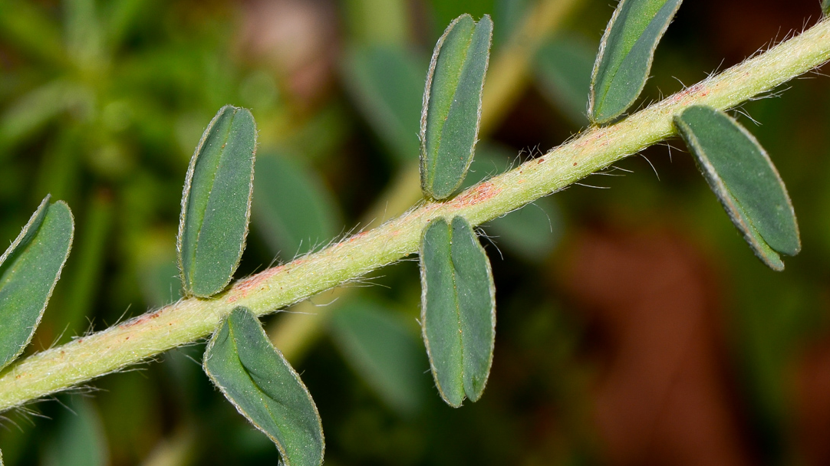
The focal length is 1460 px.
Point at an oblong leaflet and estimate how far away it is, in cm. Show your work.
Location: (218, 203)
Endpoints: (201, 295), (233, 106)
Size in the image = √((233 − 201)² + (295 − 106)²) = 192 px
Actual size ≈ 1.0 cm
Distance = focal length × actual size / size in the image = 1460 × 1.0 / 192 = 7.6 cm
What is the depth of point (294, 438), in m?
0.074
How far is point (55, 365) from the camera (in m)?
0.071
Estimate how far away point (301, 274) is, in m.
0.071
